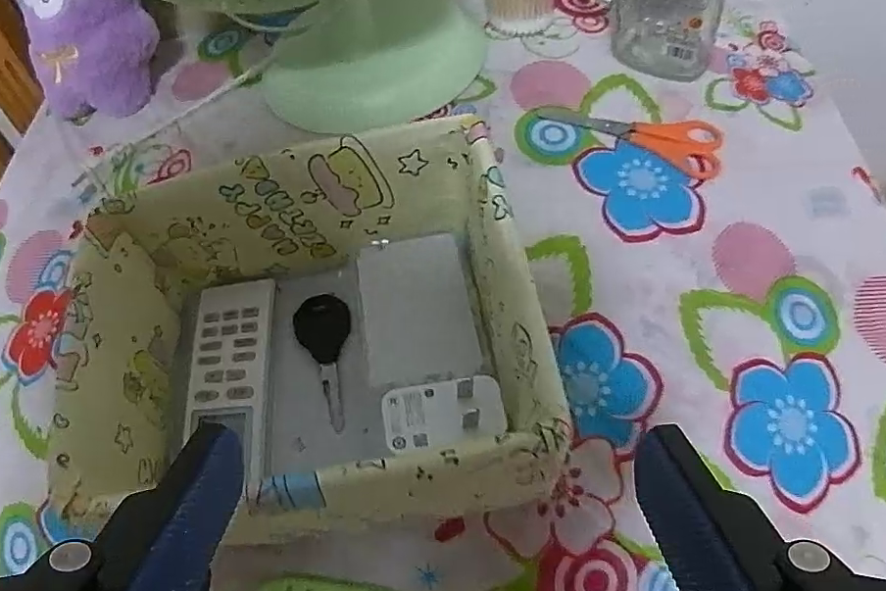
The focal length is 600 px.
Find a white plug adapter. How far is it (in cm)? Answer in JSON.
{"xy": [442, 410], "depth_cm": 22.8}
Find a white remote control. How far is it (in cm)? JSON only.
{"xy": [226, 357], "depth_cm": 29.0}
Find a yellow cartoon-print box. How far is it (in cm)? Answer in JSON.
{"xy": [500, 229], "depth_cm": 23.1}
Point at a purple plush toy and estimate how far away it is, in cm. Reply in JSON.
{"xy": [80, 23], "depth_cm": 38.9}
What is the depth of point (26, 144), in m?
0.47
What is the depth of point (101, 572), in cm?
6.9
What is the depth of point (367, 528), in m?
0.26
